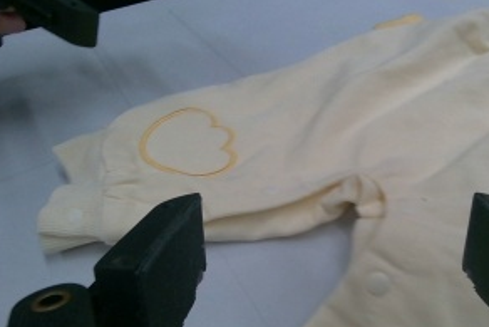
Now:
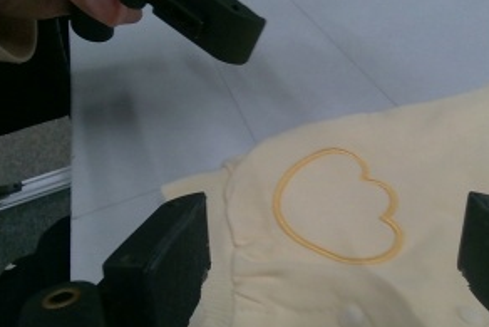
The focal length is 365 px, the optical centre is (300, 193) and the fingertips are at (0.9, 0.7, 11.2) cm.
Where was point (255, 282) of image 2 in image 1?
[119, 187]
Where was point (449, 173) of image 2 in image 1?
[275, 116]
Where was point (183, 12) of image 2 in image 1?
[35, 9]
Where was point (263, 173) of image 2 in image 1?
[131, 127]
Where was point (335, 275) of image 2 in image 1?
[181, 182]
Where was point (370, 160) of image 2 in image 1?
[218, 114]
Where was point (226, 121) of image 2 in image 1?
[113, 107]
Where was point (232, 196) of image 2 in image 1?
[105, 142]
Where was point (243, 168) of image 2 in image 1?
[114, 125]
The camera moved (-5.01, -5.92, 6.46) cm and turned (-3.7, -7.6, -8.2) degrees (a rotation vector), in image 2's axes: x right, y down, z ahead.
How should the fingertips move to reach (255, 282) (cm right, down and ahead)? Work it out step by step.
In image 1: (119, 187)
Lens distortion: small
Corrected for the turn = (119, 187) rotated by (3.7, 7.6, 8.2) degrees = (179, 143)
Shift in y = 143 - 282 = -139 px
Pixels from centre = 143 - 193 = -50 px
Depth = (focal length * move down - pixels from centre * move ahead) / shift = (365 * (-5.92) - (-50) * 6.46) / (-139) = (-2160.8 - (-323)) / (-139) = -1837.8 / (-139) = 13.2 cm
Right of the camera = (x - centre x) * depth / focal length = (255 - 300) * 13.2 / 365 = -1.6 cm
Down from the camera = (y - centre y) * depth / focal length = (282 - 193) * 13.2 / 365 = 3.2 cm
Offset = (right, down, depth) - fingertips = (-1.6, 3.2, 13.2) - (0.9, 0.7, 11.2) = (-2.5, 2.5, 2.0) cm
Would the fingertips close on that exact spot? no
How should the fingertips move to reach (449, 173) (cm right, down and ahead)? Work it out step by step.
In image 1: (275, 116)
Lens distortion: small
Corrected for the turn = (275, 116) rotated by (3.7, 7.6, 8.2) degrees = (336, 92)
Shift in x = 336 - 449 = -113 px
Pixels from centre = 336 - 300 = 36 px
Depth = (focal length * move right - pixels from centre * move ahead) / shift = (365 * (-5.01) - 36 * 6.46) / (-113) = (-1828.65 - 232.56) / (-113) = -2061.21 / (-113) = 18.2 cm
Right of the camera = (x - centre x) * depth / focal length = (449 - 300) * 18.2 / 365 = 7.4 cm
Down from the camera = (y - centre y) * depth / focal length = (173 - 193) * 18.2 / 365 = -1.0 cm
Offset = (right, down, depth) - fingertips = (7.4, -1.0, 18.2) - (0.9, 0.7, 11.2) = (6.5, -1.7, 7.0) cm
Would the fingertips close on that exact spot? no
